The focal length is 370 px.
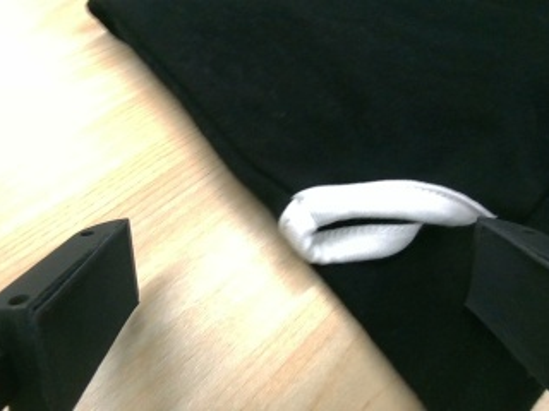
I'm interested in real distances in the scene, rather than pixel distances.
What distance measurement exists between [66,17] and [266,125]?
0.12 metres

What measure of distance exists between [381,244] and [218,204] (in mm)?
55

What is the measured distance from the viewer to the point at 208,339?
0.334 ft

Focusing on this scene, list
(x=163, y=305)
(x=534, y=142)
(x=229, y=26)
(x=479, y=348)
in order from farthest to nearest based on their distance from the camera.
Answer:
1. (x=229, y=26)
2. (x=534, y=142)
3. (x=163, y=305)
4. (x=479, y=348)

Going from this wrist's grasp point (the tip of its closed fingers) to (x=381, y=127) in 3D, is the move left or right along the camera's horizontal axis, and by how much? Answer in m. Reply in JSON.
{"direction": "right", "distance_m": 0.029}

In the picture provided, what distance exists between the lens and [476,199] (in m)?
0.11

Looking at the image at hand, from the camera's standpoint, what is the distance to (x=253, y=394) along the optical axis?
0.312ft

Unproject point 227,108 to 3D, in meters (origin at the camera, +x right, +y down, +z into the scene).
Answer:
(-0.017, -0.035, 0.136)

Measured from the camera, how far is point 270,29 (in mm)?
169

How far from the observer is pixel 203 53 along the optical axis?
6.25 inches

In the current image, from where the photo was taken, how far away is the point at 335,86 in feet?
0.49

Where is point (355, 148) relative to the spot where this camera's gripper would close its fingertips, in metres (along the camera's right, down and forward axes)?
(0.019, -0.027, 0.013)

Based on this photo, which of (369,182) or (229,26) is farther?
(229,26)

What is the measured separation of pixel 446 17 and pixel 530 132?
0.08 metres

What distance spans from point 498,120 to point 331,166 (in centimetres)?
6.9

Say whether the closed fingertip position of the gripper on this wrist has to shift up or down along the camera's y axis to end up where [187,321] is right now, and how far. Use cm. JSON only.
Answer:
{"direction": "down", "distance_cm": 2.5}

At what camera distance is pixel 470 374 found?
0.271 ft

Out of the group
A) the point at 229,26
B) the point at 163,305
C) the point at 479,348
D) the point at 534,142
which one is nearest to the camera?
the point at 479,348

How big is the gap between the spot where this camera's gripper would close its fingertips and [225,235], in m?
0.03

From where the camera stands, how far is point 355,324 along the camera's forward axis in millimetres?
96

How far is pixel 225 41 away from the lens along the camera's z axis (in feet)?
0.54

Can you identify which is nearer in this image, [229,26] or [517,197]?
[517,197]

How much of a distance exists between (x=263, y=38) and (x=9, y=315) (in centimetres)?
14.8

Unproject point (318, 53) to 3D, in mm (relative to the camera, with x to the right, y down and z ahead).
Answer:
(19, -66, 162)

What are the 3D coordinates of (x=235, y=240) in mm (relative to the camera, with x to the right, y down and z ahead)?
(-12, 11, 118)

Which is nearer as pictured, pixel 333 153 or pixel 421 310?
pixel 421 310

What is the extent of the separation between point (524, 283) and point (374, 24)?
14.2 cm
